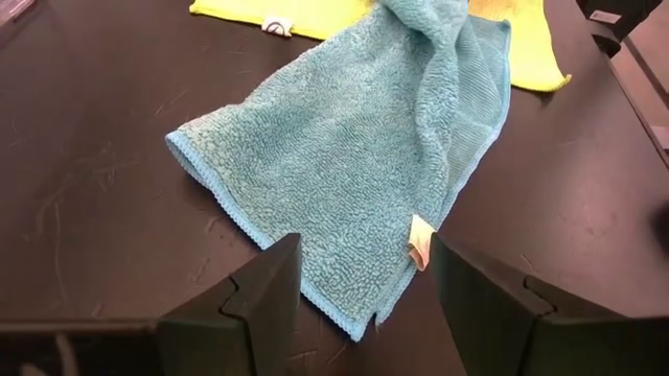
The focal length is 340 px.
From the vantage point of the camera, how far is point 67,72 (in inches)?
8.06

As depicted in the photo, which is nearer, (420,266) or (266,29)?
(420,266)

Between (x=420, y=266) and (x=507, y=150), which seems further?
(x=507, y=150)

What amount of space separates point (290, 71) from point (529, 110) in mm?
189

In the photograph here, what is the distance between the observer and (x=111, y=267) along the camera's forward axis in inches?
6.11

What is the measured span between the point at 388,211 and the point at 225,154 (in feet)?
0.309

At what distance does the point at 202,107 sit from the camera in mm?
210

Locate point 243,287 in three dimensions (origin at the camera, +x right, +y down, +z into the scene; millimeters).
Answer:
(-19, 20, 69)

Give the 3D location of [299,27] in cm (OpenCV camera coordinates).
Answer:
(-3.0, -12.7, 26.3)

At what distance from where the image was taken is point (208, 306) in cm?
6.1

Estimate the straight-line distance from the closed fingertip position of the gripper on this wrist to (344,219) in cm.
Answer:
7.4

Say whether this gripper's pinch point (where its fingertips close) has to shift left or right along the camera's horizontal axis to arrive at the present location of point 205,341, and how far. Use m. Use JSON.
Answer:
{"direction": "left", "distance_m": 0.027}

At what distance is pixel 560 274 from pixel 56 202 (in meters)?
0.275

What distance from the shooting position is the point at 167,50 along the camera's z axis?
0.749 ft

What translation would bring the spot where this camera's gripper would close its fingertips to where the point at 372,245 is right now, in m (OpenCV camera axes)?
(0.009, 0.010, 0.069)

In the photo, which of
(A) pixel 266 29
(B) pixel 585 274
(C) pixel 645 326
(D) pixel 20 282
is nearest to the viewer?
(C) pixel 645 326

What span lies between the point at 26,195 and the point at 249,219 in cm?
10.8

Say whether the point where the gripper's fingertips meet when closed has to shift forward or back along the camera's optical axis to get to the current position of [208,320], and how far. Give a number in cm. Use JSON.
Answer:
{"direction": "back", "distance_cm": 5.5}

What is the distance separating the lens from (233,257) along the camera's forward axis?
0.168 m

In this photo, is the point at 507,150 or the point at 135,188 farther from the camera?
the point at 507,150

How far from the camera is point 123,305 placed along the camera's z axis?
0.487 feet

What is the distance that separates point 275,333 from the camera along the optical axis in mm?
75

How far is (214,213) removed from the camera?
0.177m

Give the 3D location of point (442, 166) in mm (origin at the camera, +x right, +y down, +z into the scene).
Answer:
(63, -15, 203)

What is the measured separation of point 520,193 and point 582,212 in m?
0.045

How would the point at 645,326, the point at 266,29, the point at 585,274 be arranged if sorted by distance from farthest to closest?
the point at 266,29 → the point at 585,274 → the point at 645,326
